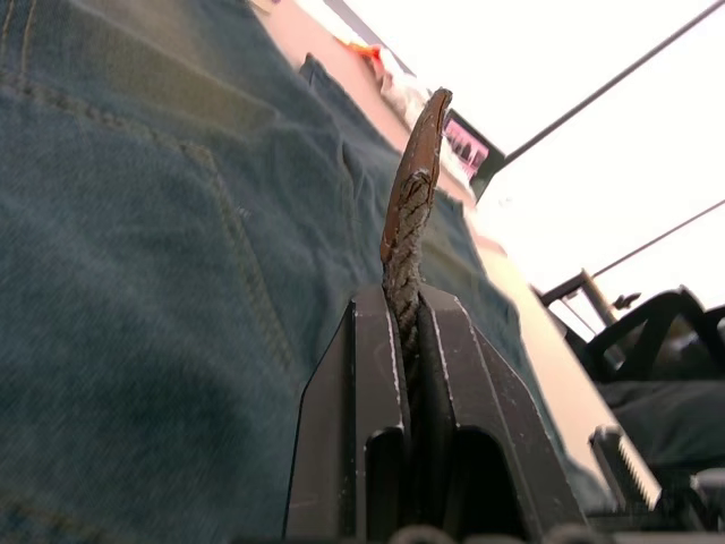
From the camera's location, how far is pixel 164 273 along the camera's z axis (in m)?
0.156

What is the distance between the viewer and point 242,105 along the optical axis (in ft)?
0.888

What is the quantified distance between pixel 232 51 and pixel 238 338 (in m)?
0.235

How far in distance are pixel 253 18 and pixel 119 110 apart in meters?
0.238

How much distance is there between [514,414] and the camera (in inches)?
2.41

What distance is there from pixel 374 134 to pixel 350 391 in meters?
0.435

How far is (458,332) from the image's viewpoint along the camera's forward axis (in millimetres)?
71

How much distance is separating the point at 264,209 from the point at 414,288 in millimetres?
160

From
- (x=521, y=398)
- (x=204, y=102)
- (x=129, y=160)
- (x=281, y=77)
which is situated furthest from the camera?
(x=281, y=77)

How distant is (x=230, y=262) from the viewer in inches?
7.34

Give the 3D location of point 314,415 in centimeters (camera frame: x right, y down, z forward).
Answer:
(-0.6, 2.0, 6.2)

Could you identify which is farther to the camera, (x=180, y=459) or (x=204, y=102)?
(x=204, y=102)

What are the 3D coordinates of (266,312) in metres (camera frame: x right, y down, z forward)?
(-0.038, 0.018, 0.184)

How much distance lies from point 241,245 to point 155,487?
0.109m

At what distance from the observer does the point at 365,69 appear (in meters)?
0.647

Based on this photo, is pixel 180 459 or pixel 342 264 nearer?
pixel 180 459

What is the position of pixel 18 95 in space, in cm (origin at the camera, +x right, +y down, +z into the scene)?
(-11.9, -6.1, 15.5)

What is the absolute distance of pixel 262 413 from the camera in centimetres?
15.0

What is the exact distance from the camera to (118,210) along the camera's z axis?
15.8cm

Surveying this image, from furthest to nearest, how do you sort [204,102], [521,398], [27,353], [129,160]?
[204,102] > [129,160] > [27,353] > [521,398]

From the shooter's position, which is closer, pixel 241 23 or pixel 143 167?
pixel 143 167

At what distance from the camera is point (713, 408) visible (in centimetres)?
81.5

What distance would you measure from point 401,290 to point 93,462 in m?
0.087
